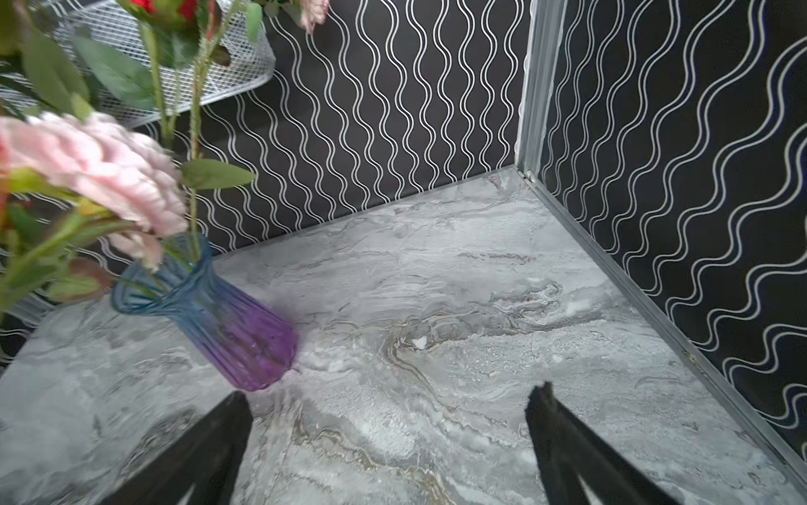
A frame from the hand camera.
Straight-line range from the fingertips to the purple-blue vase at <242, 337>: 14 inches.
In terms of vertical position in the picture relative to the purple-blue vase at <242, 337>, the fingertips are further down.
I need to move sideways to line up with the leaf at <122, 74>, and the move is 7 inches left.
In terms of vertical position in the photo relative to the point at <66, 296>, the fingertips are further down.
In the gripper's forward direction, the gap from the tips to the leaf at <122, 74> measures 6 inches.
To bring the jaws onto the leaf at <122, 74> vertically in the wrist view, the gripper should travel 4 inches up.
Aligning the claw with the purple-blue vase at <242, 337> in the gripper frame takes 8 inches left and 7 inches down.
